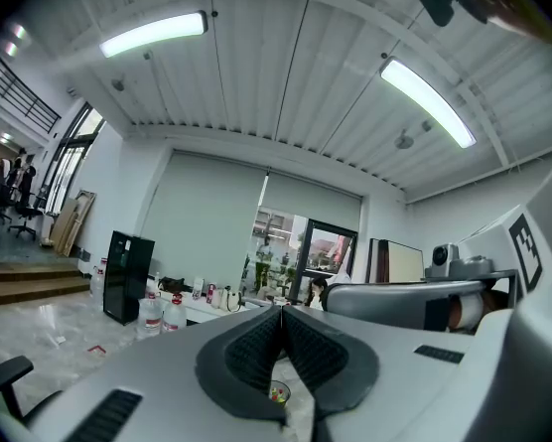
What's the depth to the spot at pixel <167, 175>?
roughly 220 cm
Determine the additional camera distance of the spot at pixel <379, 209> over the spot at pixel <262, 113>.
roughly 60 cm
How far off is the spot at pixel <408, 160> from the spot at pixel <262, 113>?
roughly 222 cm
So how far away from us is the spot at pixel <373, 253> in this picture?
roughly 211 cm
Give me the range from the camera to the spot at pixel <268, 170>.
roughly 246 cm
